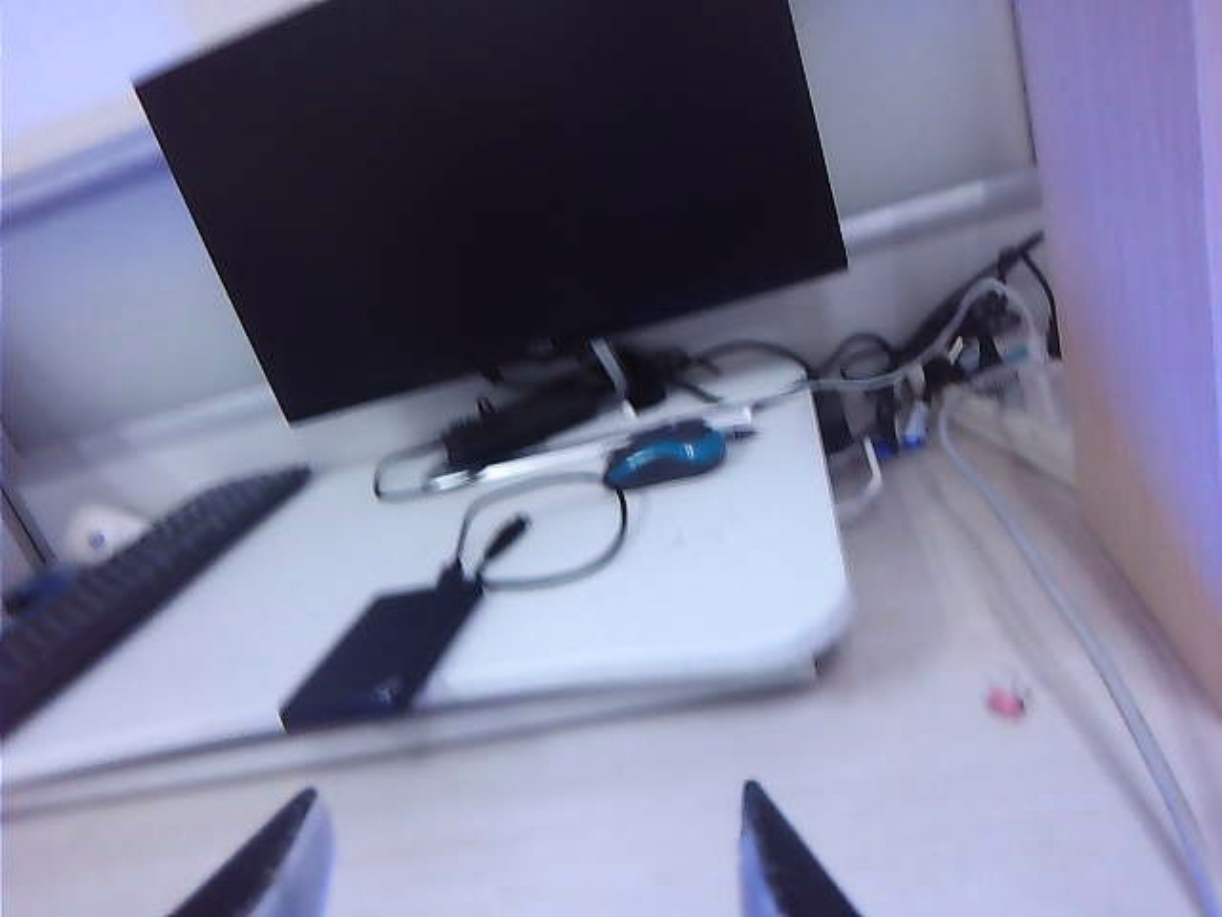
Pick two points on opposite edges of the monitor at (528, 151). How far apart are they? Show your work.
True span ≈ 53.7 cm
Opposite edges: (203, 241), (805, 75)
Apparent span = √((805 − 203)² + (241 − 75)²) = 624 px
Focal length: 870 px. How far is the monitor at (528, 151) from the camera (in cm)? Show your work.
Depth = focal length × true span ÷ apparent span = 870 × 53.7 ÷ 624 = 74.9 cm
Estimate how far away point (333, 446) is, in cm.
95.0
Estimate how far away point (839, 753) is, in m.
0.419
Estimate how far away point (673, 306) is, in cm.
73.4
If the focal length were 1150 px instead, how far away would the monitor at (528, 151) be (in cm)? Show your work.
Depth = focal length × true span ÷ apparent span = 1150 × 53.7 ÷ 624 = 99.0 cm
